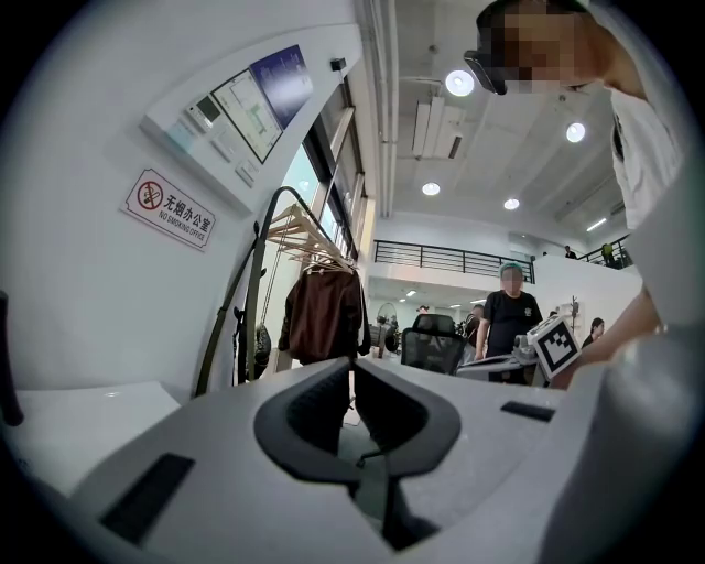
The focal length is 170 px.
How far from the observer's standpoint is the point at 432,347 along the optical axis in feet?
4.080

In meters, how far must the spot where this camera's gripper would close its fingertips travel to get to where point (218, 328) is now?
0.517

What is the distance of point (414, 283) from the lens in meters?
5.279

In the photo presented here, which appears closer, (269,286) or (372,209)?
(269,286)

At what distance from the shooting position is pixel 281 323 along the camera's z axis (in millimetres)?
1260

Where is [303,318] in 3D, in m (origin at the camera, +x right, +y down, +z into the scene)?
(-0.334, 0.290, 1.135)

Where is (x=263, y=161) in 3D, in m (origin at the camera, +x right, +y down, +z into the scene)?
(-0.313, -0.423, 0.486)

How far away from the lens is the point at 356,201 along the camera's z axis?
3.670 metres

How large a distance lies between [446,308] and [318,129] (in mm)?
6303

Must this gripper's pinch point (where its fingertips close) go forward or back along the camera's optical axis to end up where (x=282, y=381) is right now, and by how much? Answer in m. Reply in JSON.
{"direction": "back", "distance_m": 0.036}

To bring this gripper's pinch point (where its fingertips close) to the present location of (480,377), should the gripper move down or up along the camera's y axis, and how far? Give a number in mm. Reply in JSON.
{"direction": "down", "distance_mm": 97}

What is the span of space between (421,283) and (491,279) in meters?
2.569

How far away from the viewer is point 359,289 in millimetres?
1093

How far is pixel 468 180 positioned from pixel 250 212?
583.5 cm

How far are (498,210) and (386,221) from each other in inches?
160.82

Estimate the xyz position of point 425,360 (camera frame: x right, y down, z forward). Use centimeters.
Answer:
(62.0, 68.4, 121.8)

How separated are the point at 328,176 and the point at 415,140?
3.253m

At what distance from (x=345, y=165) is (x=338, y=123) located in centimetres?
84.6

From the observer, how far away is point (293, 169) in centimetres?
127.3

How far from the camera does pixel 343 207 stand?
2.394 meters

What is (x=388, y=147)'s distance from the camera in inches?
124.60

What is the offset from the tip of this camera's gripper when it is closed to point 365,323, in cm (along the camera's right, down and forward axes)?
(9.9, 27.9, 107.7)

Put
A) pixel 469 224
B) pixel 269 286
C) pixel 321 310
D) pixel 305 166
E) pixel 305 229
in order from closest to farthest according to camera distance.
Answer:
1. pixel 305 229
2. pixel 269 286
3. pixel 321 310
4. pixel 305 166
5. pixel 469 224

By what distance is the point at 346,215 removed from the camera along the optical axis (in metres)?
2.587

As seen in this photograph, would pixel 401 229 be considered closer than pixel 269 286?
No

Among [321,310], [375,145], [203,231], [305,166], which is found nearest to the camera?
[203,231]

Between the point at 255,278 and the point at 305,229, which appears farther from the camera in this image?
the point at 305,229
